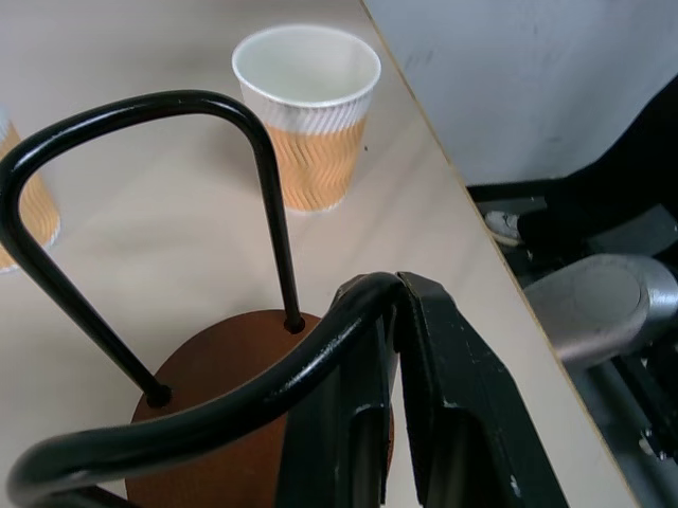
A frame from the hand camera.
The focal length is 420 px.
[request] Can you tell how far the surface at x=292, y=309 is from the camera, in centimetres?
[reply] 16.9 cm.
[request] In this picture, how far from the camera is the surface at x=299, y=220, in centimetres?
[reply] 25.8 cm.
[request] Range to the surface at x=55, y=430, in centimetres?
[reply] 17.6 cm.
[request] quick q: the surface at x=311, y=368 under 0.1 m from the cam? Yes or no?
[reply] Yes.
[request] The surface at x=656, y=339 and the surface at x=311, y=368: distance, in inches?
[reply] 16.6 in.
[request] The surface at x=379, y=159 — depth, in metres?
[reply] 0.295 m.
